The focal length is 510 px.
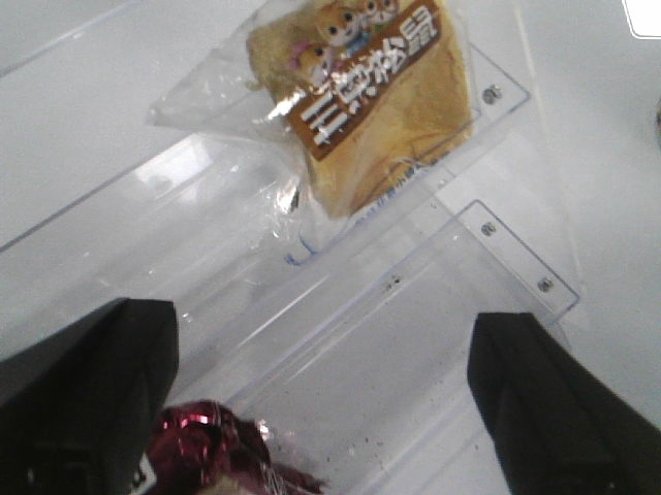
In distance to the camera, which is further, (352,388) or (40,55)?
(40,55)

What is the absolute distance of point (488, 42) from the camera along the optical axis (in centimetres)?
40.4

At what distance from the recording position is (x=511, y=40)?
1.326ft

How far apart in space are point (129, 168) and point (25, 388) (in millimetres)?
304

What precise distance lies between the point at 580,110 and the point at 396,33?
0.27 metres

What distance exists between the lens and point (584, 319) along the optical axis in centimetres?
31.3

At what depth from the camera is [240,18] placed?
1.356ft

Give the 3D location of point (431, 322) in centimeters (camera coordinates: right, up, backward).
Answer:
(6.1, -6.0, -31.2)

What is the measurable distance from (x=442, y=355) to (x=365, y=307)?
0.05 m

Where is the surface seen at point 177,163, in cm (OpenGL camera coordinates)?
(-10.8, 4.3, -35.6)

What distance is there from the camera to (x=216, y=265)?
0.32 metres

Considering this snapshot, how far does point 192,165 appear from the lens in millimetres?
355

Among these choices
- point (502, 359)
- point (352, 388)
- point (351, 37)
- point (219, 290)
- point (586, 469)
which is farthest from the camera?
point (219, 290)

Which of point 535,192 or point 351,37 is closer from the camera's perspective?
point 351,37

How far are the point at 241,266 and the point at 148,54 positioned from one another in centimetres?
19.5

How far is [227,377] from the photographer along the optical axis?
0.29 metres

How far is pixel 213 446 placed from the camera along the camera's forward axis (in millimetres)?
168

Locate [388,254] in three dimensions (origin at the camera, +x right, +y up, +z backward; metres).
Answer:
(0.038, -0.019, -0.330)

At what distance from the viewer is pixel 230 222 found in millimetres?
337

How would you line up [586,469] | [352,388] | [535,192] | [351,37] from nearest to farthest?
[586,469], [351,37], [352,388], [535,192]

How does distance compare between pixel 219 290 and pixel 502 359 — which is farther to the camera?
pixel 219 290

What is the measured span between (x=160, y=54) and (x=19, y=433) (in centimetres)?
37.9
